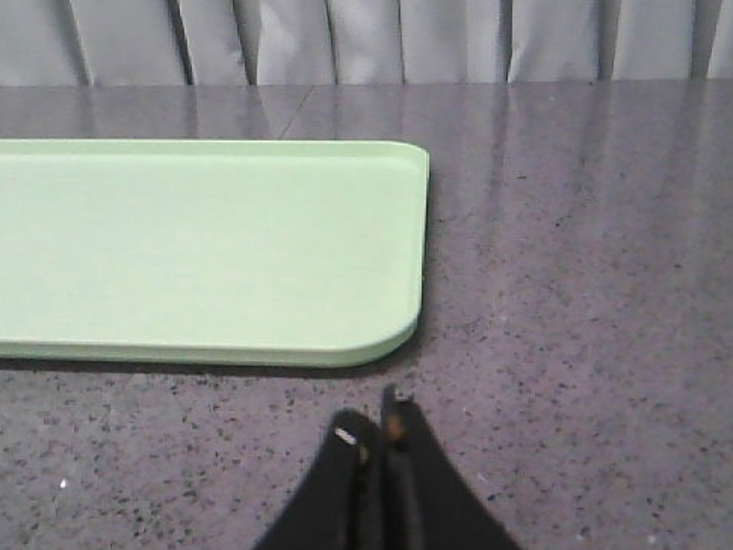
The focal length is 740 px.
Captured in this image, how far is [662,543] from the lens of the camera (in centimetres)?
21.0

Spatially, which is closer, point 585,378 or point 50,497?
point 50,497

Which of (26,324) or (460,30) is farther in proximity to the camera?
(460,30)

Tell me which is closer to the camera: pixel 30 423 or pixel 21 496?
pixel 21 496

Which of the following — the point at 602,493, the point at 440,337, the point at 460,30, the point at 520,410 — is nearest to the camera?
the point at 602,493

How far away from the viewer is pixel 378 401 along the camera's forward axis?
0.891 ft

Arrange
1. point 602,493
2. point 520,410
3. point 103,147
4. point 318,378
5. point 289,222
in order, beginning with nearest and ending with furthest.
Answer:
1. point 602,493
2. point 520,410
3. point 318,378
4. point 289,222
5. point 103,147

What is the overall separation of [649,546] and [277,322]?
169mm

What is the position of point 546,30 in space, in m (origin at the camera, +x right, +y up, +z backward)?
(0.169, 0.230, -0.700)

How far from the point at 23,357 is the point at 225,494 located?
0.383 feet

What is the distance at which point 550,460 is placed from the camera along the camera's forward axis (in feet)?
0.790

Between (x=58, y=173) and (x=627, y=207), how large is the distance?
36.5 cm

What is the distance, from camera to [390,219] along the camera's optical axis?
418 millimetres

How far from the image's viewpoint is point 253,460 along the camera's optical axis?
0.245 meters

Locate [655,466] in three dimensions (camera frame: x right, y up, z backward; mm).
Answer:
(91, -60, -237)

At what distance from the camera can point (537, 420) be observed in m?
0.259

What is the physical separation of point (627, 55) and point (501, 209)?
1.194ft

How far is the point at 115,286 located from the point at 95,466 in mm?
126

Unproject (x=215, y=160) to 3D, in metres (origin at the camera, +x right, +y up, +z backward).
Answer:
(-0.106, 0.080, -0.518)

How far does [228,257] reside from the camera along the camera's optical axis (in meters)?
0.379

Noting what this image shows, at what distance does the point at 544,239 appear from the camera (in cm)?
39.4

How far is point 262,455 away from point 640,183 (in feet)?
1.049

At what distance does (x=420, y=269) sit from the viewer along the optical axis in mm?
340
